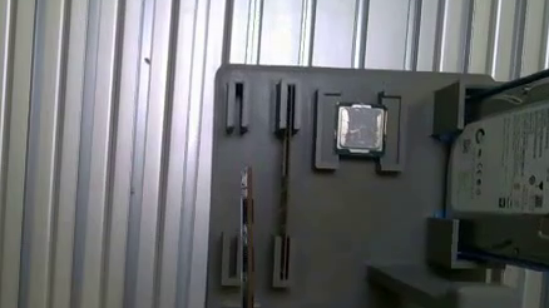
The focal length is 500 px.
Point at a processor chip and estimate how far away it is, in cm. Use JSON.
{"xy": [359, 133], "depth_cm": 34.7}
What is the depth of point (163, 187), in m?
0.365
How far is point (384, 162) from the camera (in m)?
0.352
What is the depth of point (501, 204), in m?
0.292
